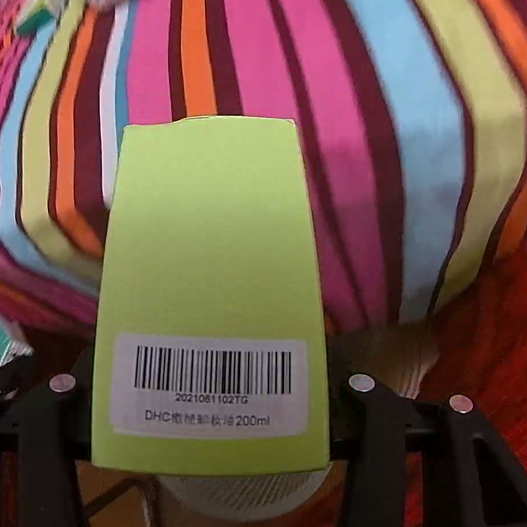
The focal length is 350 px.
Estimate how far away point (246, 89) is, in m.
0.159
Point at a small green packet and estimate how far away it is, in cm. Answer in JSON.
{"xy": [40, 8], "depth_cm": 27.6}
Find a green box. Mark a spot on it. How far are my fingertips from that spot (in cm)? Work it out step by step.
Where the fingertips would meet: pixel (215, 322), depth ≈ 12.9 cm
Green box: pixel (211, 253), depth ≈ 7.9 cm
Ahead = object depth − fingertip depth = 7.9 − 12.9 = -5.0 cm
Right of the fingertips ≈ -0.1 cm
Down from the fingertips ≈ -3.0 cm
Straight-line distance = √(ahead² + right² + down²) = √((-5.0)² + (-0.1)² + (-3.0)²) = 5.8 cm
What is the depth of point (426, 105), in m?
0.124
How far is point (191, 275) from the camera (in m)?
0.077
